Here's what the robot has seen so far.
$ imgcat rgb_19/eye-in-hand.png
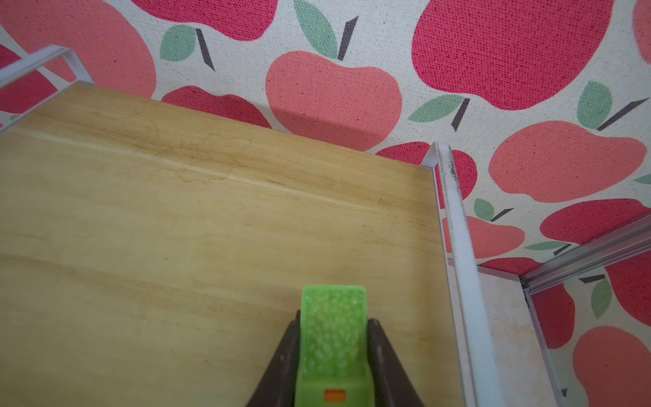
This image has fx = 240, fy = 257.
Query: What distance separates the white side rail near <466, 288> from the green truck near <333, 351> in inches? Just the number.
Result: 2.9
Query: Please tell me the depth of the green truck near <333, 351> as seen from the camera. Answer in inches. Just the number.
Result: 3.4
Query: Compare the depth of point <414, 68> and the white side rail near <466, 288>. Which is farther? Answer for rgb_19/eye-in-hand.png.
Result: point <414, 68>
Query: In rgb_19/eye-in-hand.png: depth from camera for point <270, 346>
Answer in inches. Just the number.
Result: 4.5
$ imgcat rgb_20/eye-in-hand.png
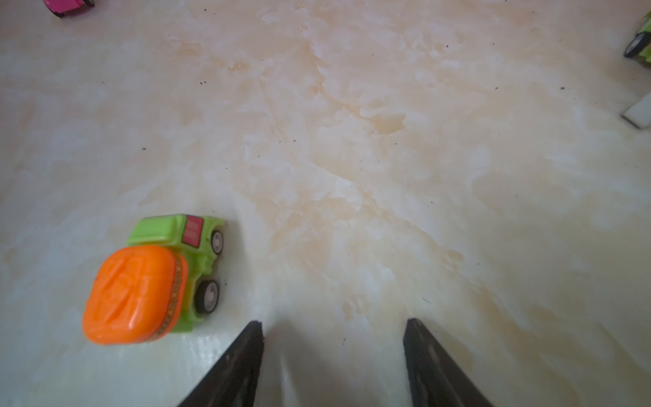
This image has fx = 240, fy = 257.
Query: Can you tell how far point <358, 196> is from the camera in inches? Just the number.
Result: 4.9
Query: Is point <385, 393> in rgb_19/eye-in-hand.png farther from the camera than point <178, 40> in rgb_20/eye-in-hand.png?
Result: No.
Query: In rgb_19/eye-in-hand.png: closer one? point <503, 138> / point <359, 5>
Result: point <359, 5>
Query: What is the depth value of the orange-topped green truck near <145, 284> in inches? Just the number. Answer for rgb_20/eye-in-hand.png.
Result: 3.4
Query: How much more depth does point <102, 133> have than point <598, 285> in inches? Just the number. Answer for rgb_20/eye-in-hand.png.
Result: 2.3
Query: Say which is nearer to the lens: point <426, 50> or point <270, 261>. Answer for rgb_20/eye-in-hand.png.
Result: point <270, 261>
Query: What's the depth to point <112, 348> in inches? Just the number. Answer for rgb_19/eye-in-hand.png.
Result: 4.2
